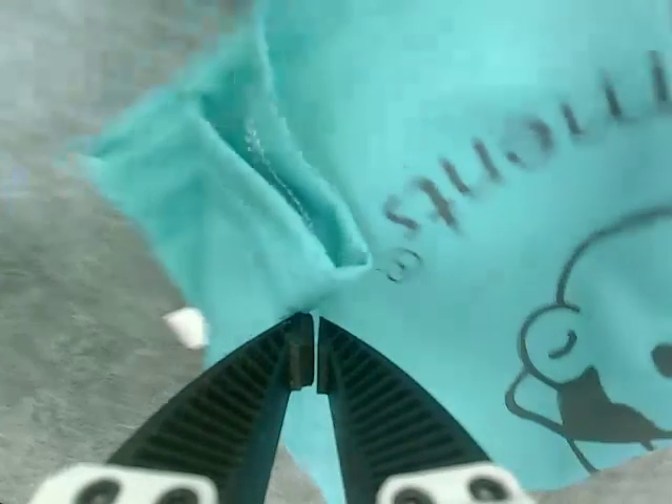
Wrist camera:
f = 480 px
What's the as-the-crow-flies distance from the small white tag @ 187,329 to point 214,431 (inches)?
4.0in
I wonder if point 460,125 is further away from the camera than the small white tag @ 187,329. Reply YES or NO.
NO
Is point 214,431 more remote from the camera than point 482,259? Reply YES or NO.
NO
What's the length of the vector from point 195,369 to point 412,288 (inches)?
3.9in
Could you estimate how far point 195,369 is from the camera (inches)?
7.7in
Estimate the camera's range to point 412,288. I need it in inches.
5.9in
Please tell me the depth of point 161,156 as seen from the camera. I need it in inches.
5.4in
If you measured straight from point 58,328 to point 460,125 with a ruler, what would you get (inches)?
6.4in
